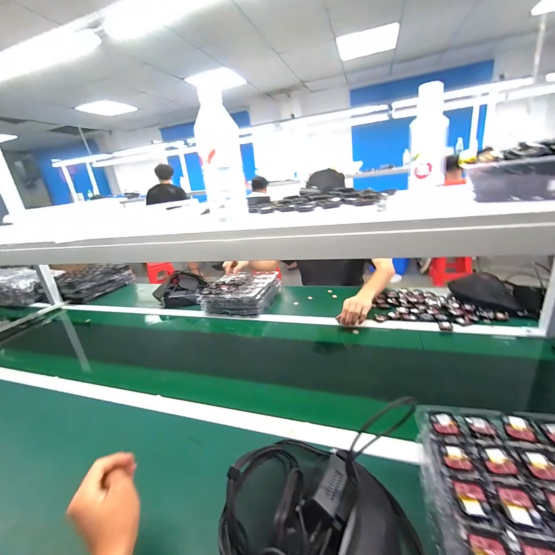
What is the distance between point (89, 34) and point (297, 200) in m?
1.019

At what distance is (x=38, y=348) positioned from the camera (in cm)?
135.8

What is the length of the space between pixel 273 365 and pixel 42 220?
1293 millimetres

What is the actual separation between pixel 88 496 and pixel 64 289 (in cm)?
133.1

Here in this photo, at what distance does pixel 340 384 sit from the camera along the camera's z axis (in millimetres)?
949

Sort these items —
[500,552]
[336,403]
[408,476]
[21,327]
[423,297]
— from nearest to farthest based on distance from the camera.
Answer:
[500,552]
[408,476]
[336,403]
[423,297]
[21,327]

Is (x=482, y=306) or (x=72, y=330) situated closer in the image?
(x=482, y=306)

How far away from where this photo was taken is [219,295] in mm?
1086

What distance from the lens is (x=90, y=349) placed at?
4.922ft

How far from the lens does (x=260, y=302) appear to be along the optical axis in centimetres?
103.6

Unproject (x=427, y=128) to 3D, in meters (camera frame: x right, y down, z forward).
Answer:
(0.321, -0.317, 0.587)

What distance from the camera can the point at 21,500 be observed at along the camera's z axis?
1022 millimetres

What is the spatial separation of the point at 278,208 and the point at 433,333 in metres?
0.599

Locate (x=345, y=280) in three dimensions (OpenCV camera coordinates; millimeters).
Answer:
(365, 19, 1468)

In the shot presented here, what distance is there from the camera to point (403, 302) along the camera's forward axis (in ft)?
3.318

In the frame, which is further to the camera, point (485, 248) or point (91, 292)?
point (91, 292)

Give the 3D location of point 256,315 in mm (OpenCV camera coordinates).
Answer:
(-80, 143, 1038)

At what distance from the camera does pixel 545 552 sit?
0.936 feet

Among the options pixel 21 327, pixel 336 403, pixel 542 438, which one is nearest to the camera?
pixel 542 438

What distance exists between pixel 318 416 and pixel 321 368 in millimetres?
365

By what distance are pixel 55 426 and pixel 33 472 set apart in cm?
16.7

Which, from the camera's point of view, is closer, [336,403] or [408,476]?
[408,476]

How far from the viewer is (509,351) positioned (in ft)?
2.485
